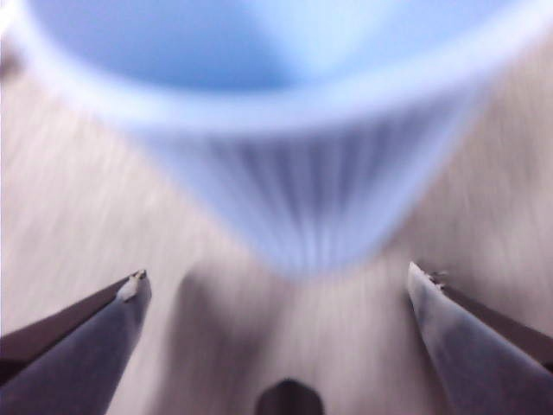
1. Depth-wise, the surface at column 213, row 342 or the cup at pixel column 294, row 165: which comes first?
cup at pixel column 294, row 165
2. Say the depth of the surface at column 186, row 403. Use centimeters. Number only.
12.7
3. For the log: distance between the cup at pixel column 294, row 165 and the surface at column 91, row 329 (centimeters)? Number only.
6.1
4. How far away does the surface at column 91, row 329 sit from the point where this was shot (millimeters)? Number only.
85
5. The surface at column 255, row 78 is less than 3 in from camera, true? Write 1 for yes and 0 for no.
0
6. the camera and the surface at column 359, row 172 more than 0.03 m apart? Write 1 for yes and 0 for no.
1
